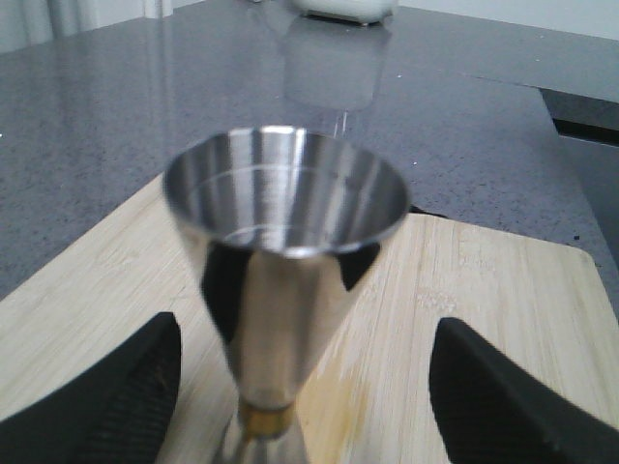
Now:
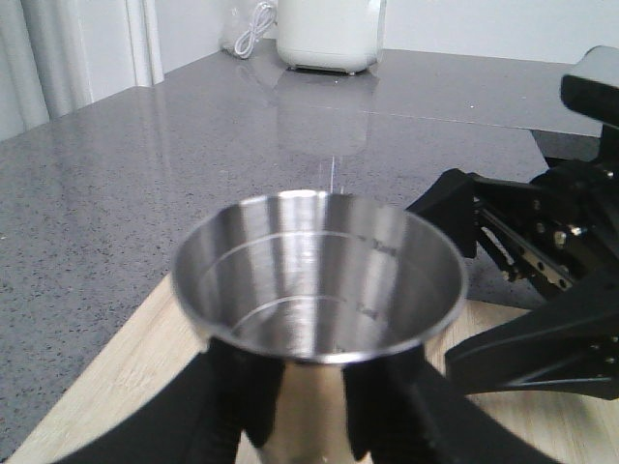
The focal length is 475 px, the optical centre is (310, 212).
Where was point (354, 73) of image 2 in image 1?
[367, 24]
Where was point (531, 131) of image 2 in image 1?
[540, 90]
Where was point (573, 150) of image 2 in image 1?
[581, 113]
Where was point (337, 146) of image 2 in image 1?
[342, 87]
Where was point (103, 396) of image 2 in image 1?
[84, 269]
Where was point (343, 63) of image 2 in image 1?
[358, 12]
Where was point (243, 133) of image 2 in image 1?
[248, 68]
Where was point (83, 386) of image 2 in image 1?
[65, 259]
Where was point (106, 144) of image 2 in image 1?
[108, 65]
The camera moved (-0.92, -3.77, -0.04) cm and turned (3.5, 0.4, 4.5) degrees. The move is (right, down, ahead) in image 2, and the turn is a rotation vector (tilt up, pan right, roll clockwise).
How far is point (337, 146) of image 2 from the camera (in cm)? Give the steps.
Match in image 1: (342, 87)
Lens distortion: small
Corrected for the turn = (342, 87) rotated by (-3.5, -0.4, -4.5) degrees = (330, 116)
Parallax in y = 116 - 146 = -30 px
Pixels from centre = 116 - 212 = -96 px
Depth = (focal length * move down - pixels from centre * move ahead) / parallax = (475 * (-3.77) - (-96) * (-0.04)) / (-30) = (-1790.75 - 3.84) / (-30) = -1794.59 / (-30) = 59.8 cm
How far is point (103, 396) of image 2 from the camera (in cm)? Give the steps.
Match in image 1: (84, 269)
Lens distortion: small
Corrected for the turn = (84, 269) rotated by (-3.5, -0.4, -4.5) degrees = (84, 317)
Parallax in y = 317 - 396 = -79 px
Pixels from centre = 317 - 212 = 105 px
Depth = (focal length * move down - pixels from centre * move ahead) / parallax = (475 * (-3.77) - 105 * (-0.04)) / (-79) = (-1790.75 - (-4.2)) / (-79) = -1786.55 / (-79) = 22.6 cm
